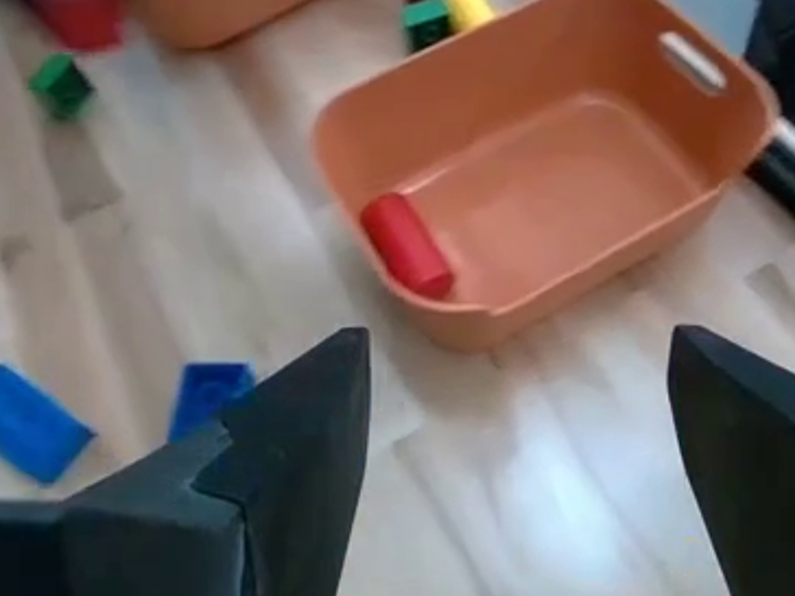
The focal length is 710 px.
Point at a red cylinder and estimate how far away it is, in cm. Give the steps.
Position in the image: (407, 247)
Edge pixels: (385, 264), (430, 234)
Span in pixels = √((430 - 385)² + (264 - 234)²) = 54 px
True span ≈ 2.9 cm
Distance from the camera = focal length · true span / span in pixels = 710 · 2.9 / 54 = 38.1 cm
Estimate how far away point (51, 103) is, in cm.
48.2
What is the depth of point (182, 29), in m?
0.490
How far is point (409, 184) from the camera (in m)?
0.419
